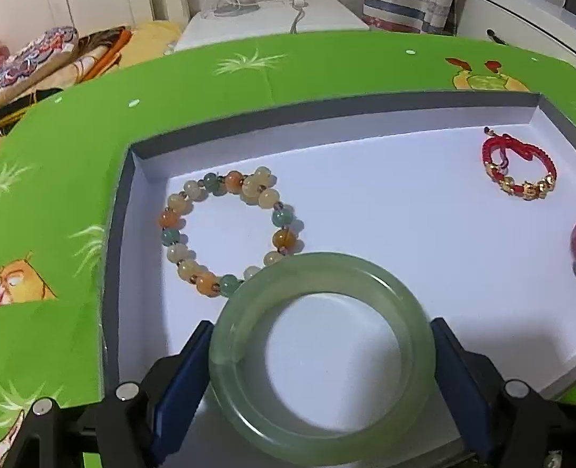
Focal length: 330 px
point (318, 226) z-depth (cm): 15.5
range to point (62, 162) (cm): 21.5
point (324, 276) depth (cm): 12.5
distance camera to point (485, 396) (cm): 6.4
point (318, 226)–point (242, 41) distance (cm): 27.3
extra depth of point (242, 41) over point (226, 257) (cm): 16.9
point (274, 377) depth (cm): 11.6
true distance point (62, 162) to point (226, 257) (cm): 18.2
